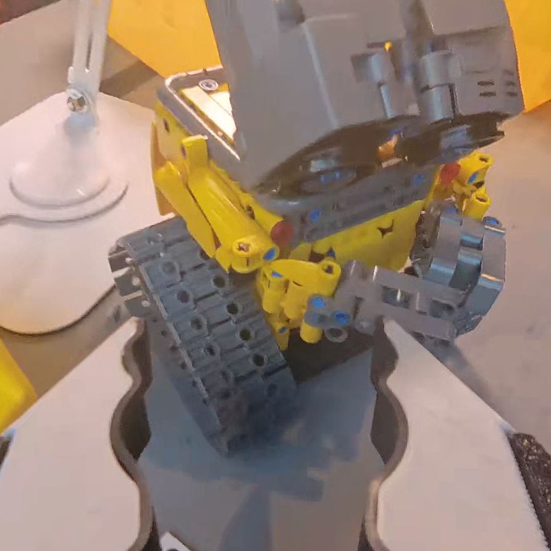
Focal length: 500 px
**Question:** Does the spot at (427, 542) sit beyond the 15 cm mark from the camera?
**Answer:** No.

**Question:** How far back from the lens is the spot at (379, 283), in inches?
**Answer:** 6.4 in.

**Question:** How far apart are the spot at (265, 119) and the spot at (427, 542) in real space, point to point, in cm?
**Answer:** 10.9 cm.

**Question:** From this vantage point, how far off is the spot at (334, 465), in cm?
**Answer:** 21.9 cm.

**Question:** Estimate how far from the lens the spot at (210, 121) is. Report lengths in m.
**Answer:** 0.196 m.

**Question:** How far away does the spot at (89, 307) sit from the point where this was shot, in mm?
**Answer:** 276 mm.

